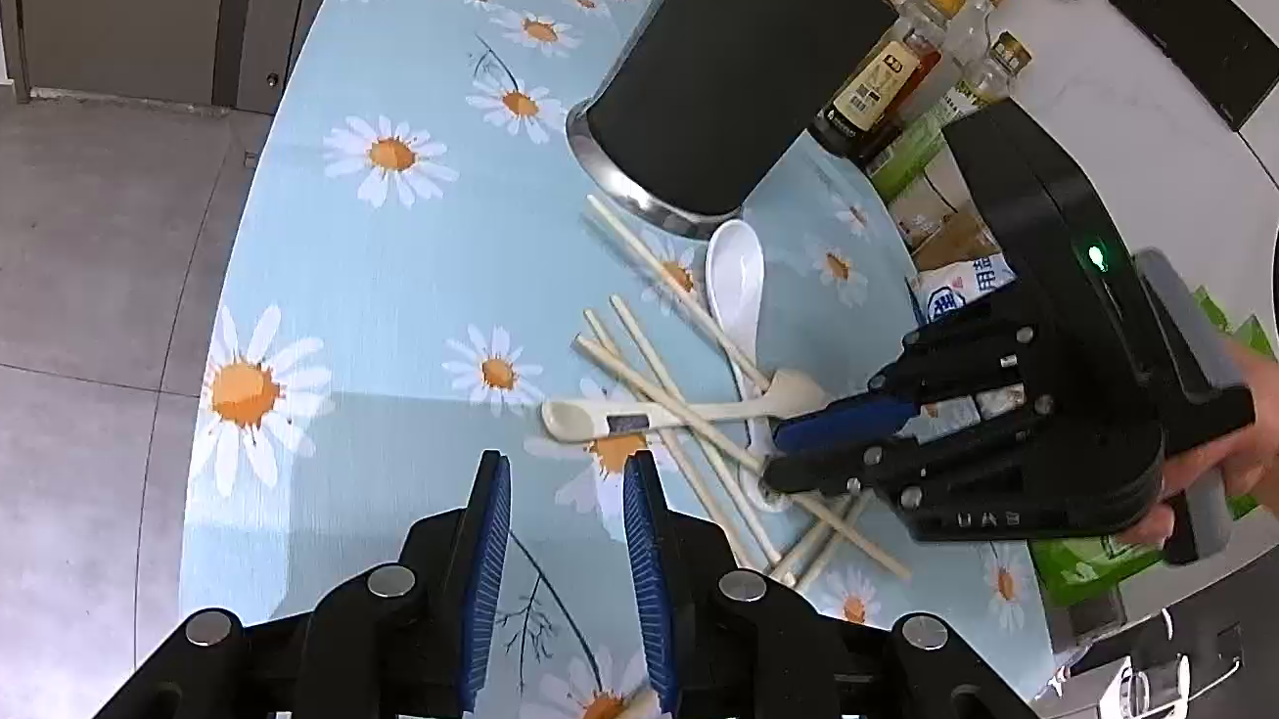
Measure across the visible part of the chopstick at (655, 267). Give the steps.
Physical size ≈ 12.7 cm
Edges: (588, 196), (766, 387)
Size in pixels = √((766 − 588)² + (387 − 196)²) = 261 px
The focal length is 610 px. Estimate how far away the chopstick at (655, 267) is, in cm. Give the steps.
Distance from the camera = focal length × physical size / size in pixels = 610 × 12.7 / 261 = 29.7 cm
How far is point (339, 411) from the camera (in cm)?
18.6
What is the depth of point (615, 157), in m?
0.313
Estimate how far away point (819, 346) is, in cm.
32.4
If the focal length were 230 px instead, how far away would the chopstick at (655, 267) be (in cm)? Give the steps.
Distance from the camera = focal length × physical size / size in pixels = 230 × 12.7 / 261 = 11.2 cm
